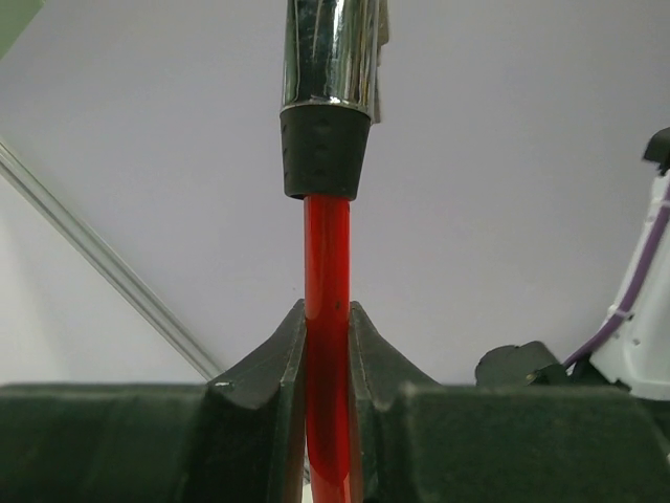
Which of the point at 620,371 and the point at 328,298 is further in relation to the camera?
the point at 620,371

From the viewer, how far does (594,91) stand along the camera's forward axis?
0.555 m

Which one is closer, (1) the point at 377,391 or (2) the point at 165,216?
(1) the point at 377,391

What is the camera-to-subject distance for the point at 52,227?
68.5 cm

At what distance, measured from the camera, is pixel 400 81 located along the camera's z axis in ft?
1.877

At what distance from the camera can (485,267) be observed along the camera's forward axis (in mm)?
693

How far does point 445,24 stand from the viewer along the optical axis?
0.536 m

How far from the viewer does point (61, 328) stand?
616 mm

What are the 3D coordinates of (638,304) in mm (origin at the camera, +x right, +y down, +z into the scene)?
(240, 37, 321)

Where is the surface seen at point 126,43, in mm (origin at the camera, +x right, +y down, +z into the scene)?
(-305, -309, 580)

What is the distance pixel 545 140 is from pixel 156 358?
2.429ft

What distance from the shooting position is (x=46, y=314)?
608mm

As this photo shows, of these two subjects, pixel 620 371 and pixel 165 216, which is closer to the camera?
pixel 620 371

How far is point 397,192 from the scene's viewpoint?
645 mm

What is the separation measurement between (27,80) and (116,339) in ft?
1.401

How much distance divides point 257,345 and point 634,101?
72.7 centimetres

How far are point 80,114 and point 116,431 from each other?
75.0 cm

